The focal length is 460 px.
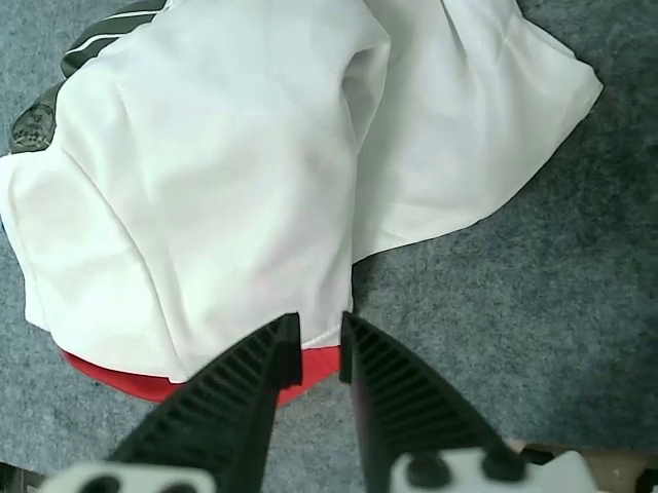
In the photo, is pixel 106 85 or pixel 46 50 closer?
pixel 106 85

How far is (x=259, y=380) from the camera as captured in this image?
0.101m

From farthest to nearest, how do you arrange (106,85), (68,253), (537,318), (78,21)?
(78,21) → (537,318) → (68,253) → (106,85)

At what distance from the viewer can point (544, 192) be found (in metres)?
0.237

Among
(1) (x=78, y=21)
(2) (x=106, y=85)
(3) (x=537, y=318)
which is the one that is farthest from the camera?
(1) (x=78, y=21)

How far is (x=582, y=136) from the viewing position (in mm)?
232

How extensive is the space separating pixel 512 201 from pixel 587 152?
1.64 inches

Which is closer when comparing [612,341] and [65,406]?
[612,341]

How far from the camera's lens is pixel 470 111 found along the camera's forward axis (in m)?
0.231

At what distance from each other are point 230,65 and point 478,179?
13.2 centimetres

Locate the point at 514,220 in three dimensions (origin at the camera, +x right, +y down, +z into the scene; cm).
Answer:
(9.7, -1.4, 24.2)

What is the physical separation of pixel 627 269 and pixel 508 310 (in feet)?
0.191

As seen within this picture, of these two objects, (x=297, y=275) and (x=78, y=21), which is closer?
(x=297, y=275)

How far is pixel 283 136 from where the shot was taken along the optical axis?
0.183 meters

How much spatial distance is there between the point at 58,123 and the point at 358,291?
169 millimetres

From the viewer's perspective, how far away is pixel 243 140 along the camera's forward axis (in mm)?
186

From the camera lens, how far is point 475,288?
0.813 feet

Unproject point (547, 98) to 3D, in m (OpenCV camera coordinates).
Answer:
(0.105, -0.071, 0.223)

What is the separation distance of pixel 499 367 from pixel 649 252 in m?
0.091

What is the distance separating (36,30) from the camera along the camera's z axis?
34.8 cm

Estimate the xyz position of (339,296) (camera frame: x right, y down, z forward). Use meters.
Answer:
(0.006, 0.025, 0.237)

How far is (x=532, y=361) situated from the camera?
0.785 feet

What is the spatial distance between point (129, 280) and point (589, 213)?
0.740 ft
